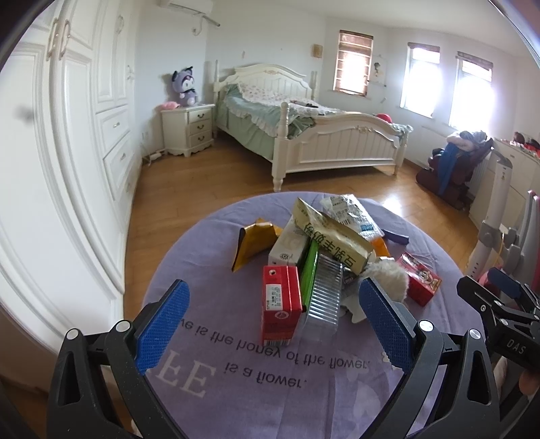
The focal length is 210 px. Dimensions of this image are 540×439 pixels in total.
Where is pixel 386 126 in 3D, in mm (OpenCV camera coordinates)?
(1217, -1049, 1776)

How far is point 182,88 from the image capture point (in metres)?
1.95

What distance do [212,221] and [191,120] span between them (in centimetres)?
222.3

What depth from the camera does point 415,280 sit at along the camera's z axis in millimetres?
255

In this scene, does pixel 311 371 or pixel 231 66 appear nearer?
pixel 311 371

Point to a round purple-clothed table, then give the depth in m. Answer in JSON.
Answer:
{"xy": [236, 365], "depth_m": 0.186}

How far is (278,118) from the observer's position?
136.5cm

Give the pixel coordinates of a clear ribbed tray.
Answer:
(324, 297)

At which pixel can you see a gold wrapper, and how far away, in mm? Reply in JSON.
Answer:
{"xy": [253, 241], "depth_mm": 295}

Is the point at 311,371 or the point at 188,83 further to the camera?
the point at 188,83

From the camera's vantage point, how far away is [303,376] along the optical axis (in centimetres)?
18.0

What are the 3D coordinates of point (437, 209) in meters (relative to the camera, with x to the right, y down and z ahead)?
(1.780, -0.179, 1.700)

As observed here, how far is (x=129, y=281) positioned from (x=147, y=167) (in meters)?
1.60

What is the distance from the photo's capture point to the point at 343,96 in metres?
3.20

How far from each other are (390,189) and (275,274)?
2.19 m

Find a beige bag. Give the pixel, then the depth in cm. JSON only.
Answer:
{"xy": [332, 241], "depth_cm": 26.1}

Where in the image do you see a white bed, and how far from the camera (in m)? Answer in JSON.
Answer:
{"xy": [304, 135], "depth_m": 1.464}

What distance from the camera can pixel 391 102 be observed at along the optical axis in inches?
109.11

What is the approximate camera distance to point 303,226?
281 millimetres

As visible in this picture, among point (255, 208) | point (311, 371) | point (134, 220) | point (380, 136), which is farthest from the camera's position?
point (380, 136)

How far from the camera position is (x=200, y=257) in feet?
0.98

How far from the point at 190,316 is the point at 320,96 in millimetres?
4181

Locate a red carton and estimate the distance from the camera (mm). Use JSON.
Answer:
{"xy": [281, 301], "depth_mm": 171}
